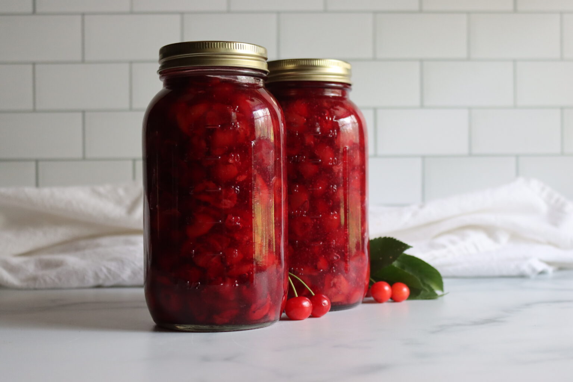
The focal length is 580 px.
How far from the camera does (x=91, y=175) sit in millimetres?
1365

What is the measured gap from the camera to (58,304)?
78 cm

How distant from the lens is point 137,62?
1.36 m

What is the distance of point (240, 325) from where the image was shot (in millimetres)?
572

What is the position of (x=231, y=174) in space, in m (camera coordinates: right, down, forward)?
(-0.05, -0.02, 0.55)

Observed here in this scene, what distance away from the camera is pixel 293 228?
665 millimetres

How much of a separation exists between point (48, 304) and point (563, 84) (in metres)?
1.23

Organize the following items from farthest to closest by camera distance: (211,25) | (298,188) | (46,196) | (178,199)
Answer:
(211,25) > (46,196) > (298,188) > (178,199)

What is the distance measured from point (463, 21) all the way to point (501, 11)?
3.7 inches

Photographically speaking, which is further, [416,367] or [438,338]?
[438,338]

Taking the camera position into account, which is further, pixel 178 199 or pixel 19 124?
pixel 19 124

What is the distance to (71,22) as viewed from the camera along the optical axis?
136cm

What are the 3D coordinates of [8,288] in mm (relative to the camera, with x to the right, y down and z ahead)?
(-449, 157, 934)

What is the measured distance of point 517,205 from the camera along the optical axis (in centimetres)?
110

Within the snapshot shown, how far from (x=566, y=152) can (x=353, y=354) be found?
43.7 inches

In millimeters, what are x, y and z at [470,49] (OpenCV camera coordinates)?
(439, -337, 1375)

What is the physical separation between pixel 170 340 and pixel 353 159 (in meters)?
0.30

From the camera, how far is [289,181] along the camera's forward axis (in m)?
0.67

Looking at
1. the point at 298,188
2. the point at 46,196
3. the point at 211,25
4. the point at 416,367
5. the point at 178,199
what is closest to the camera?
the point at 416,367

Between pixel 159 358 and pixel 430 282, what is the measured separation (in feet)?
1.43

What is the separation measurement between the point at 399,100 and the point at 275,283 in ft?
2.90

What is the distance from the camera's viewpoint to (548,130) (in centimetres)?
139

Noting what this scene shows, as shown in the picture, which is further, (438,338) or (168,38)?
(168,38)
